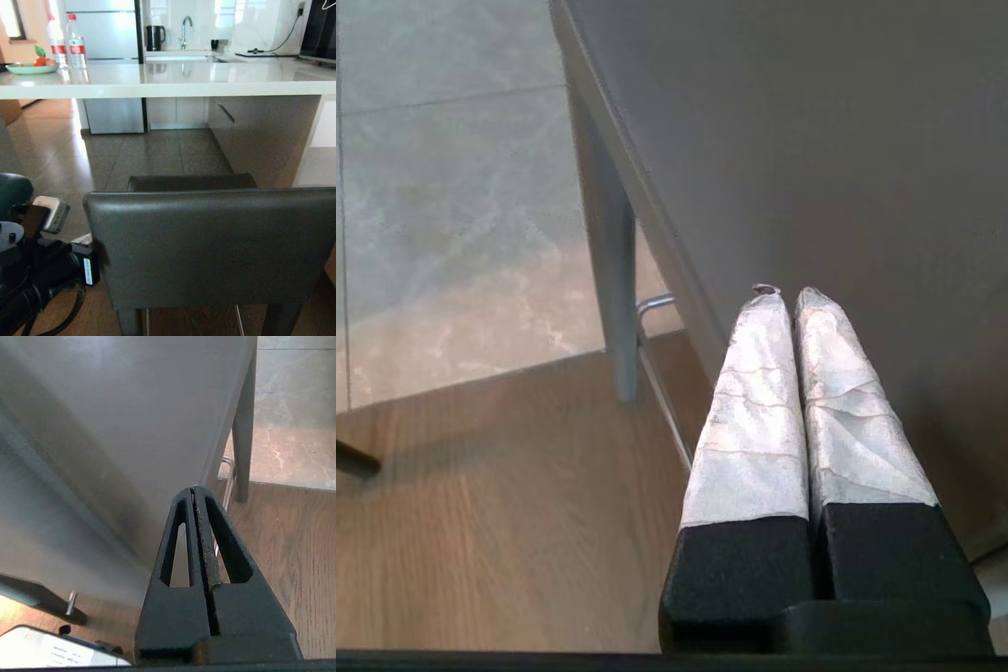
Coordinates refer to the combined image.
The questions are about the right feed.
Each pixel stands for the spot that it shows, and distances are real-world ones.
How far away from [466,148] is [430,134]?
0.076m

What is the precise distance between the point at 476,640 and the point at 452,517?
147mm

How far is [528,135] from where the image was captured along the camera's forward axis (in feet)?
3.732

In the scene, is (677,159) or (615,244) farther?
(615,244)

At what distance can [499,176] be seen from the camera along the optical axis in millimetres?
1082

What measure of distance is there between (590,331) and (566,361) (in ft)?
0.194

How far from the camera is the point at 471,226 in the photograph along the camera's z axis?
40.15 inches

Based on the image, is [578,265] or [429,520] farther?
[578,265]

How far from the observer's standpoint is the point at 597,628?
70.3 cm

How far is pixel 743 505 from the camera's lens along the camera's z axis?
0.084 metres

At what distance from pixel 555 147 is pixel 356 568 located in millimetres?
741

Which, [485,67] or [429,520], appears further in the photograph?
[485,67]

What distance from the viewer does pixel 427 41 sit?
4.172 ft

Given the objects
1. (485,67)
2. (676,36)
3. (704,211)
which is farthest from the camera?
(485,67)

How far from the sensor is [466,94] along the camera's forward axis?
1.190 meters

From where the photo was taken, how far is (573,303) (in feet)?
3.081

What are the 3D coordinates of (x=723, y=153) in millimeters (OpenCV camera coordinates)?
(25, -86, 283)

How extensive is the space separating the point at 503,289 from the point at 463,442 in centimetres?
25.1

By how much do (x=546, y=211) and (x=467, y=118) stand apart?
0.279 meters

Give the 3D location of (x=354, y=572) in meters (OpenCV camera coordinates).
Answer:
(-0.366, 0.275, 0.734)

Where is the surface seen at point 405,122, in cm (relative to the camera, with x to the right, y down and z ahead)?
(-47.6, -38.6, 114.5)

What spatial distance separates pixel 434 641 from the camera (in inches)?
27.66

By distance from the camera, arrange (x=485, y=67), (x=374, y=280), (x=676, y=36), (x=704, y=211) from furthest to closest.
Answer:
(x=485, y=67), (x=374, y=280), (x=676, y=36), (x=704, y=211)
